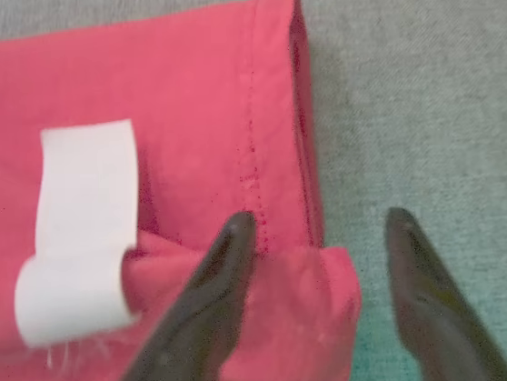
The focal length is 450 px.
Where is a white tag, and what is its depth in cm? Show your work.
Pixel: (85, 188)
Opposite edges: (71, 340), (83, 126)
Apparent size = sqrt((83 - 71)^2 + (340 - 126)^2) = 214 px
Actual size: about 5.8 cm
Depth = focal length * actual size / apparent size = 450 * 5.8 / 214 = 12.2 cm
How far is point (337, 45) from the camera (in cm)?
15.3
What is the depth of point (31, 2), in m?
0.170
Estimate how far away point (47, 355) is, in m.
0.120
